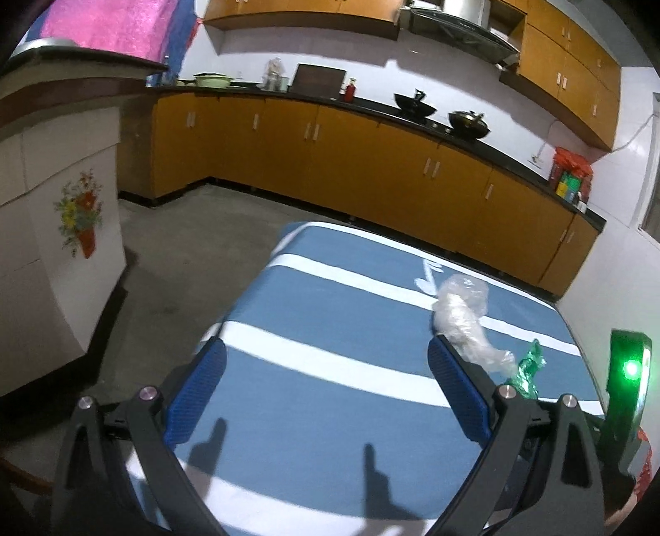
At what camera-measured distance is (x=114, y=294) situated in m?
0.744

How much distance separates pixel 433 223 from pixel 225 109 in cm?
161.1

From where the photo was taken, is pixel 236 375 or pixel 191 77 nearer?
pixel 236 375

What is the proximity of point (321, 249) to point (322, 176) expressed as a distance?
4.346ft

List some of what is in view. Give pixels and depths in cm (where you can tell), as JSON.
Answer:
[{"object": "tablecloth", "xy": [330, 315], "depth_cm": 24.8}, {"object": "white tiled counter", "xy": [51, 231]}, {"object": "green light", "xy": [630, 369]}, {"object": "green bag", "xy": [528, 369], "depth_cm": 18.6}, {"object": "clear bag", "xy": [463, 319]}]

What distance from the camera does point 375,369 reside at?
0.205 meters

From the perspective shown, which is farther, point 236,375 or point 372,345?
point 372,345

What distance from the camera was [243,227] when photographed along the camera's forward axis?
4.482 feet

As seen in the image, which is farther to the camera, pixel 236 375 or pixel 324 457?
pixel 236 375

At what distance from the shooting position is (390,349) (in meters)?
0.227

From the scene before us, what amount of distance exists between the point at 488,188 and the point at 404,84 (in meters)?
1.029

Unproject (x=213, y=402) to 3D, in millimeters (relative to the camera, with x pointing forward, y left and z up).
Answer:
(145, 80, -93)

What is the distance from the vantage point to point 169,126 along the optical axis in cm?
112.4

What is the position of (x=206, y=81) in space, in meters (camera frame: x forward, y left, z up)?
(1.486, 0.999, 1.525)

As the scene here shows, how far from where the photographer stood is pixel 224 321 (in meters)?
0.216

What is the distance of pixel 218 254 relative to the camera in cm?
112.4

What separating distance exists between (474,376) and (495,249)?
1800 millimetres

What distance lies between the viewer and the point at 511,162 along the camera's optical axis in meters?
1.584
